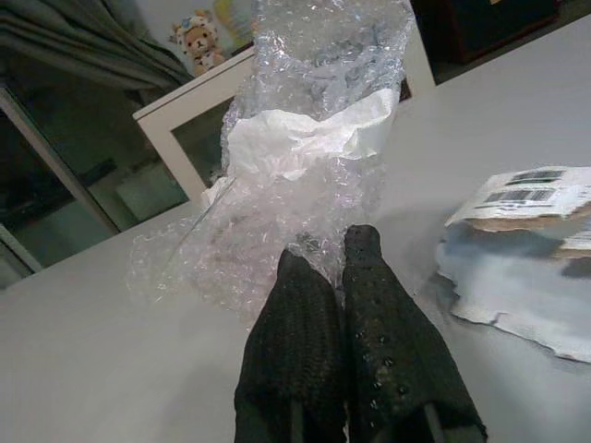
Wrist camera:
Depth estimate for the surface at 106,22, please. 107.2 cm
Depth of the surface at 556,413 from the viewer? 13.5 cm
Along the viewing direction, how far away is the surface at 419,315? 6.8 cm
In this picture, how far from the camera is the surface at 170,149? 96.3 cm
How far is the surface at 22,41 from where the picture was taken? 109.4 cm
Based on this photo, what's the distance between the surface at 331,226 and the surface at 22,41? 138.7 cm
From this vantage point, how far off is the surface at 319,122? 12.2 cm
